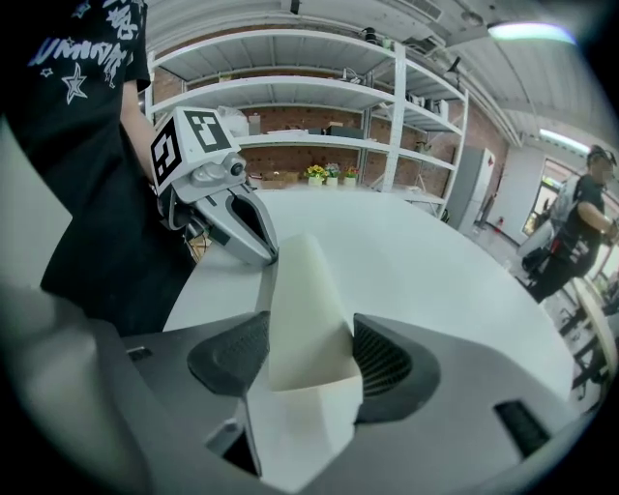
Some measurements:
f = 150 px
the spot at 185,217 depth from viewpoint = 13.9 centimeters
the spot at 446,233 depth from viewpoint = 29.8 centimeters
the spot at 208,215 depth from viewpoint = 12.9 centimeters
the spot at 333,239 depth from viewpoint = 26.7 centimeters
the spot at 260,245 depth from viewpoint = 16.5 centimeters
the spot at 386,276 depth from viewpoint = 18.8 centimeters
